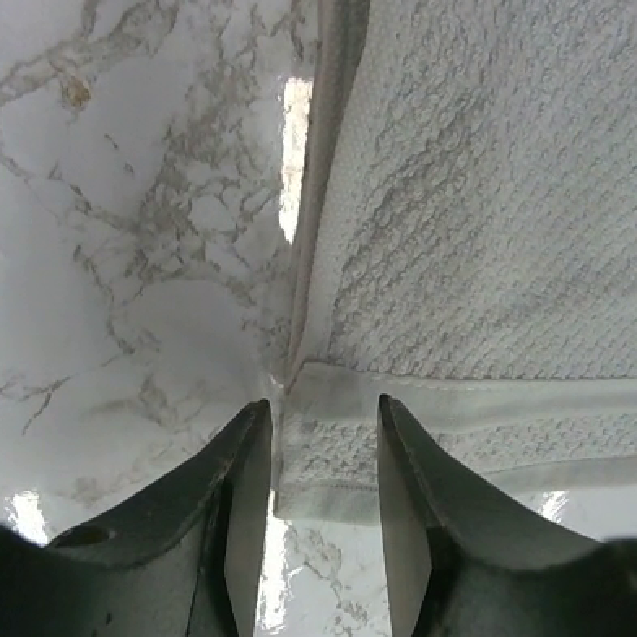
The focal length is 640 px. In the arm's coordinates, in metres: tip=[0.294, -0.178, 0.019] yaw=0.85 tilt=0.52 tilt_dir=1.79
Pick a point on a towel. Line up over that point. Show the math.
Towel: at (572, 220)
Spot straight below the gripper: (310, 399)
Offset right in the picture ≈ 0.068 m
Offset up in the picture ≈ 0.039 m
Picture right, in the arm's axes = (cos(yaw), sin(yaw)) = (cos(0.85), sin(0.85)) = (0.660, 0.751)
Picture up, in the arm's axes = (-sin(yaw), cos(yaw)) = (-0.751, 0.660)
Move = offset right × picture right + offset up × picture up = 0.068 × (0.660, 0.751) + 0.039 × (-0.751, 0.660) = (0.016, 0.077) m
New position = tip + move = (0.294, -0.178) + (0.016, 0.077) = (0.310, -0.101) m
Distance to move = √(0.016² + 0.077²) = 0.079 m
Already lined up (within 0.02 m)? 0.079 ≥ 0.02, so no
